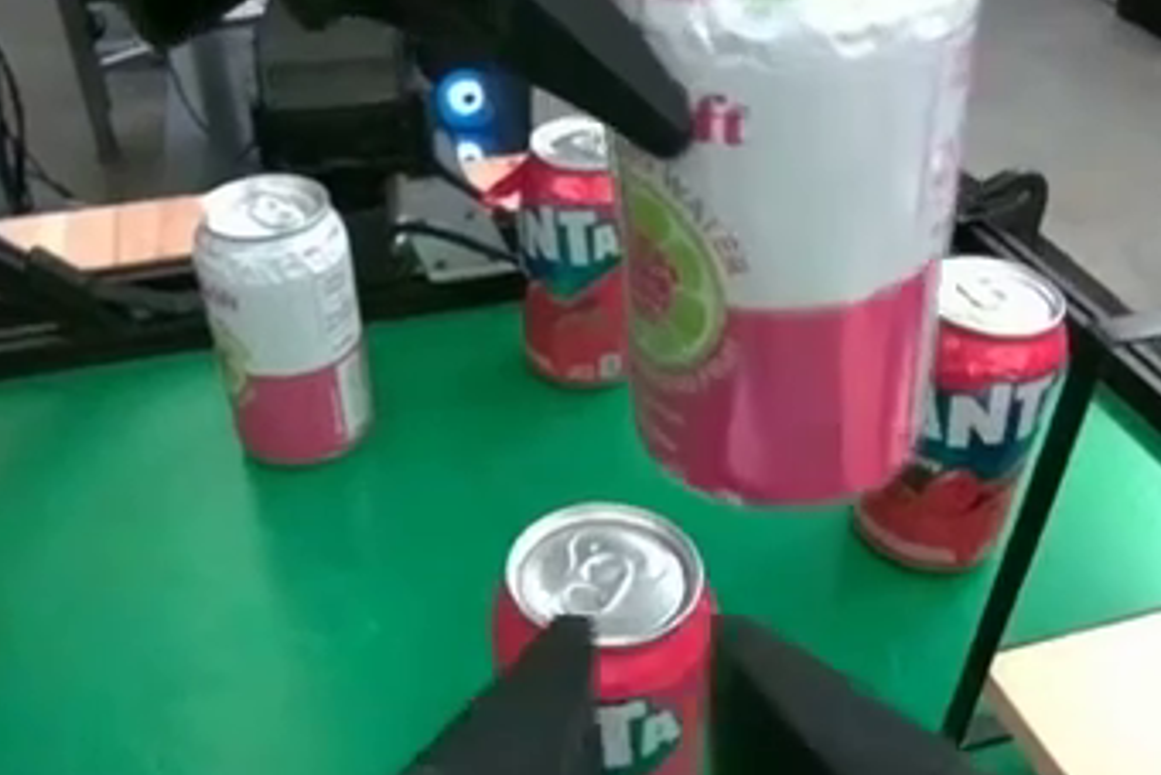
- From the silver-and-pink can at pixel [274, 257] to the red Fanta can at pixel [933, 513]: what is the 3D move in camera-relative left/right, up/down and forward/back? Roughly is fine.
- Right by 0.27 m, then down by 0.10 m, then back by 0.00 m
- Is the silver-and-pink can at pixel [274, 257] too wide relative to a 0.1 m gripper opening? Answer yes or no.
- No
